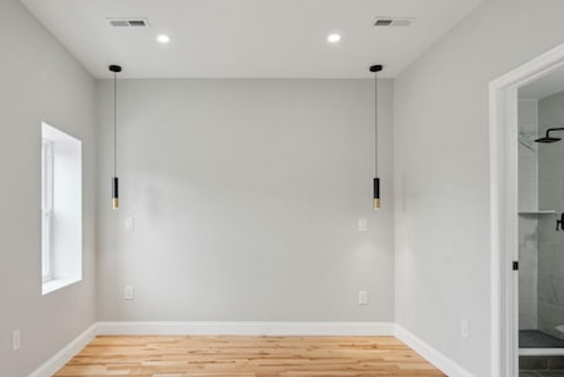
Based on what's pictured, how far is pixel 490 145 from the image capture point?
2.79 meters

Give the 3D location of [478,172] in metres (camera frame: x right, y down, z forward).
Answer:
(1.33, -0.10, 2.93)

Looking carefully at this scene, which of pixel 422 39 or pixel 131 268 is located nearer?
pixel 422 39

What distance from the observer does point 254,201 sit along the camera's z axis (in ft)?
14.3

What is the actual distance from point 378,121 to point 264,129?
3.94 feet

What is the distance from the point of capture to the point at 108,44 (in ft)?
11.5

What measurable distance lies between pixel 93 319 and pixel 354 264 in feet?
8.98

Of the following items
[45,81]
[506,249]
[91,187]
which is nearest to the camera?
[506,249]

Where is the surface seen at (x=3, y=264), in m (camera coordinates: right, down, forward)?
(-1.72, 0.47, 2.50)

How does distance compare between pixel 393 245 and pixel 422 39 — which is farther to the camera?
pixel 393 245

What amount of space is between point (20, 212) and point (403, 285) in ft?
11.1

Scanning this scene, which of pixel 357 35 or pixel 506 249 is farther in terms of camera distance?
pixel 357 35

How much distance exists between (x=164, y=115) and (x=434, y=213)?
2806mm

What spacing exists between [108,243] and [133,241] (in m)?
0.26

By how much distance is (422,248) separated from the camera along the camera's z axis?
3795mm

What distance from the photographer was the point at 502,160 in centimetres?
271

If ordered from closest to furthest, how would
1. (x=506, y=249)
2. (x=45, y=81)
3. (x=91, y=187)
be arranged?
1. (x=506, y=249)
2. (x=45, y=81)
3. (x=91, y=187)

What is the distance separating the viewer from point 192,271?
14.0ft

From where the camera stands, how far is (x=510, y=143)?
2719mm

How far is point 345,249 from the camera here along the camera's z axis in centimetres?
439

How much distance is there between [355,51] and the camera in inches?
147

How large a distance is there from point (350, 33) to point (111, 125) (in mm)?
2554

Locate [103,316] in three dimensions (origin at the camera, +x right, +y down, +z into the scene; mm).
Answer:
(-1852, 1323, 4200)
